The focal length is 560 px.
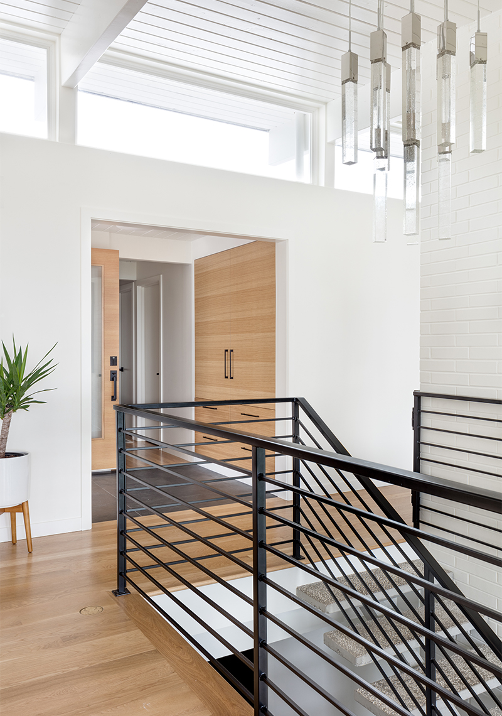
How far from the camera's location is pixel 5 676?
1.92 m

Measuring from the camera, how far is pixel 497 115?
297cm

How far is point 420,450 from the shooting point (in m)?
3.51

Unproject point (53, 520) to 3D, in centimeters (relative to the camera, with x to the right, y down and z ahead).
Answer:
(-125, 102, 355)

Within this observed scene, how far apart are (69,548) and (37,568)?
1.01ft

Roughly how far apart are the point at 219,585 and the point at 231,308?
2.83 meters

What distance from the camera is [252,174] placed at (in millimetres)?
4309

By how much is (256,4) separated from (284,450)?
2822 mm

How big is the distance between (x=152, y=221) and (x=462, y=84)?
2.08 metres

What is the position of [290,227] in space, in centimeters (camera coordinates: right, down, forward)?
(31, -102, 441)

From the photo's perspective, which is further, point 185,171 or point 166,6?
point 185,171

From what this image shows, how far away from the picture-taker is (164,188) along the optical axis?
3.90m

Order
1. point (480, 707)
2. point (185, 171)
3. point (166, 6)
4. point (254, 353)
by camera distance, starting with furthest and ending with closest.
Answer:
point (254, 353)
point (185, 171)
point (166, 6)
point (480, 707)

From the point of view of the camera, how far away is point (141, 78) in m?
3.88

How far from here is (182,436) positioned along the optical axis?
632 centimetres

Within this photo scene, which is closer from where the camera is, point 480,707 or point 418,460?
point 480,707

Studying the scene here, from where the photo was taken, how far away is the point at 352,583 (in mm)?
3143

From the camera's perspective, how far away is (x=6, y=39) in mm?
3439

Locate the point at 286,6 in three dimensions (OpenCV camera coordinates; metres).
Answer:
(0.20, -1.99, 3.19)

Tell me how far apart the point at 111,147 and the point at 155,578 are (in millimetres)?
2770

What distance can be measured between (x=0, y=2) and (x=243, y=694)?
143 inches

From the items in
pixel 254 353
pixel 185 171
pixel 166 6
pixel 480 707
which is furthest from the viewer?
pixel 254 353

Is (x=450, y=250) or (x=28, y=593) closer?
(x=28, y=593)
